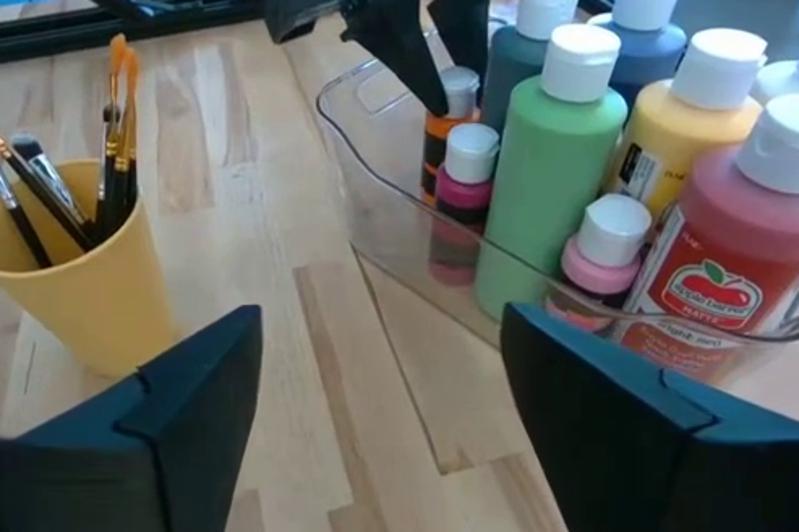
the bottle seen at (x=568, y=112) width across - 4.5 centimeters
depth to the bottle seen at (x=568, y=112) - 21.7 centimeters
the yellow cup seen at (x=96, y=296) distance to camera - 24.6 centimeters
